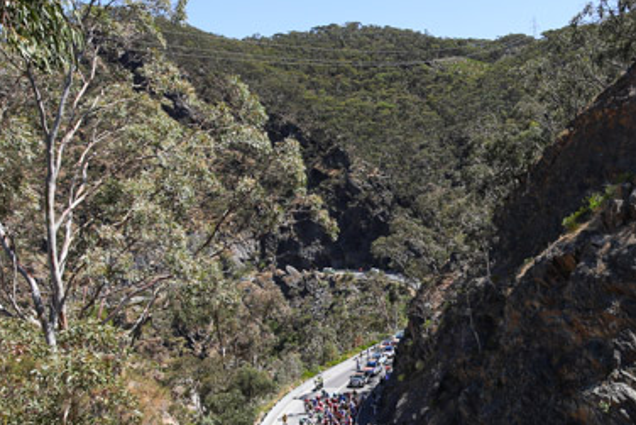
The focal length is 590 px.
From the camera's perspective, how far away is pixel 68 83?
48.4ft

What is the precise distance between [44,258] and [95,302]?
8.08 ft

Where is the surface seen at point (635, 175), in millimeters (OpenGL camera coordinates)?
(10560, 1276, -18341)

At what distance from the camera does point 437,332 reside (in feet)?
93.4

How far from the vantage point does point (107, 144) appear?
18.3 metres

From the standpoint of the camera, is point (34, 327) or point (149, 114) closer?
point (34, 327)

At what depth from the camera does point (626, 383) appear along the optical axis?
45.8 feet

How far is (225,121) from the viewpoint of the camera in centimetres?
1915

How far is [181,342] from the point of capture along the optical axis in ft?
121

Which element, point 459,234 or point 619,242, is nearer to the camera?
point 619,242

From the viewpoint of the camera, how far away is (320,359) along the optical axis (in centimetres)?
5451

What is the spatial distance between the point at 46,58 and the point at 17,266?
25.5 ft

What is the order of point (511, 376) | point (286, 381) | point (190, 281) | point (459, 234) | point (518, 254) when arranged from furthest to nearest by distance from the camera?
point (286, 381) > point (459, 234) > point (518, 254) > point (511, 376) > point (190, 281)

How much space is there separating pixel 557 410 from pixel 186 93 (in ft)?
46.4

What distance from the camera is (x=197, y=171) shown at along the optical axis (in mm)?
18211

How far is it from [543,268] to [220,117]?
11.3m

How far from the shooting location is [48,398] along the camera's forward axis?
29.7ft

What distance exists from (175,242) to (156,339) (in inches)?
679

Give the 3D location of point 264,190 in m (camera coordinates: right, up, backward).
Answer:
(-1.49, 0.62, -19.02)

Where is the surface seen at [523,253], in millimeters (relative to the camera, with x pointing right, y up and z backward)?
(8626, -1701, -23717)

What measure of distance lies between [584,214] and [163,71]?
14.2 metres

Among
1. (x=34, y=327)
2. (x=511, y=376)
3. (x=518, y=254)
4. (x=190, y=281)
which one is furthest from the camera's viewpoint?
(x=518, y=254)

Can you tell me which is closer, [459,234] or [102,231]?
[102,231]
